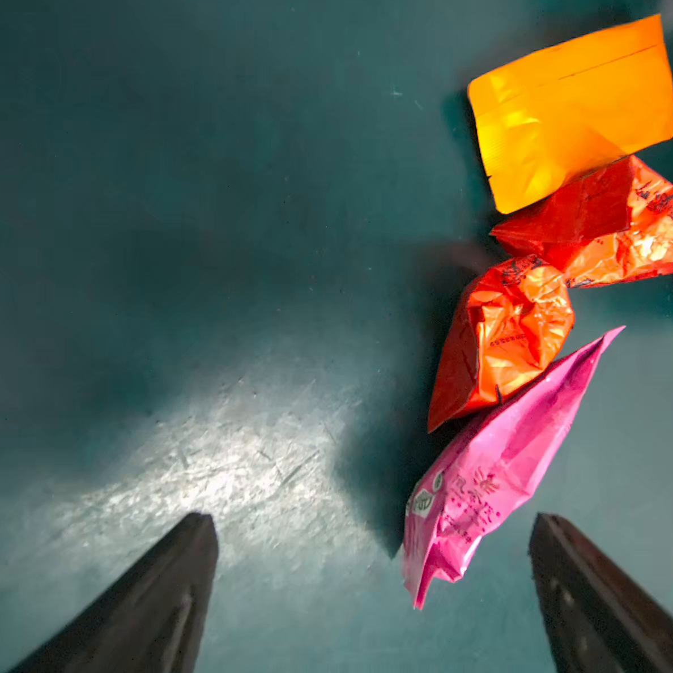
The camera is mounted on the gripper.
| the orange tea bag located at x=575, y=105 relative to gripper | 8.8 cm to the right / 9.4 cm up / 13.1 cm forward |
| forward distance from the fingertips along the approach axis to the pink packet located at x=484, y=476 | 4.7 cm |
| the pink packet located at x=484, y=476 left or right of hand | right |
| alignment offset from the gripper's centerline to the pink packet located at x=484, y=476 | 4.2 cm to the right / 3.0 cm down |
